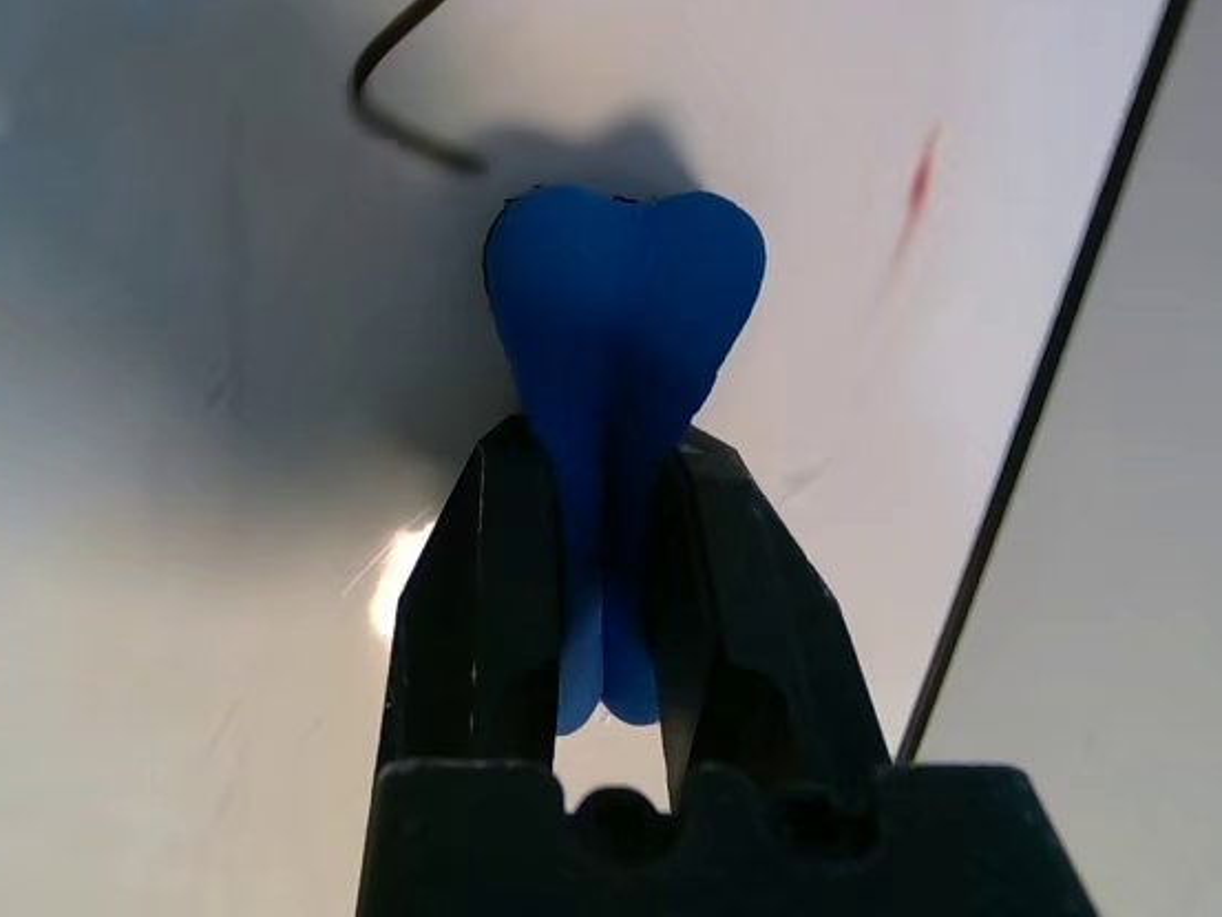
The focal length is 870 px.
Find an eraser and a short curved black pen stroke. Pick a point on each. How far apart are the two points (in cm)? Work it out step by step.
Eraser: at (624, 330), depth: about 10.9 cm
Short curved black pen stroke: at (365, 71), depth: about 11.0 cm
Difference in the image plane: about 4.6 cm
Depth difference = 11.0 - 10.9 = 0.1 cm
Straight-line distance = sqrt(difference in the image plane^2 + depth difference^2) = sqrt(4.6^2 + 0.1^2) = 4.6 cm
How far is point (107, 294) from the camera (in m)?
0.110
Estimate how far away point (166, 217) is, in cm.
10.9
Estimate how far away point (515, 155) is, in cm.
11.9
